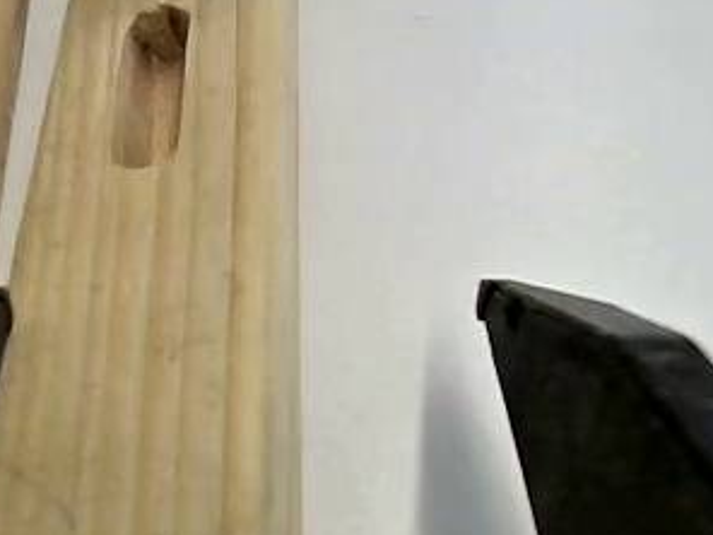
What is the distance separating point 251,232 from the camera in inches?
3.97

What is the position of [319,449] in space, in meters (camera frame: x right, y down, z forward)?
(-0.006, 0.027, 0.109)

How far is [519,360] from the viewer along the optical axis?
93mm

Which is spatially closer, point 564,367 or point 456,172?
point 564,367

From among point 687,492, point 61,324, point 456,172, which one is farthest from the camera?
point 456,172

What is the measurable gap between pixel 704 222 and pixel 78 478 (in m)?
0.101

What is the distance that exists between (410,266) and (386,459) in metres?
0.031

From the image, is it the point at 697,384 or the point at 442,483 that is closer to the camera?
the point at 697,384

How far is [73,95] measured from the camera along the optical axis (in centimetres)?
10.7

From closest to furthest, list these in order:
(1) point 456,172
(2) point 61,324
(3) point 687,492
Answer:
(3) point 687,492
(2) point 61,324
(1) point 456,172

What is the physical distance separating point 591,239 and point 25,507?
9.1 centimetres

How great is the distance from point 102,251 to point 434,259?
0.053 metres

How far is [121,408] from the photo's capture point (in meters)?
0.087

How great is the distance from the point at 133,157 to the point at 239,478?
0.162 ft

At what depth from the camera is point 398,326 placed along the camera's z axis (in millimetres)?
116

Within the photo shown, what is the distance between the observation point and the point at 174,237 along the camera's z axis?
98 millimetres

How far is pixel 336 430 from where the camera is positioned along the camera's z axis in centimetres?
11.0

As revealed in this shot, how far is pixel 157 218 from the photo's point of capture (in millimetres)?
98

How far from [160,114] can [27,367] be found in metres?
0.041

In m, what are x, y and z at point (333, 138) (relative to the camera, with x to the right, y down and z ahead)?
(-0.004, -0.023, 0.132)

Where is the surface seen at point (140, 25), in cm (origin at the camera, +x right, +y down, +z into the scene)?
(-3.4, -3.8, 11.0)

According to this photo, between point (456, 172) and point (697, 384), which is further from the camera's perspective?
point (456, 172)

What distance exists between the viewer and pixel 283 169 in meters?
0.106
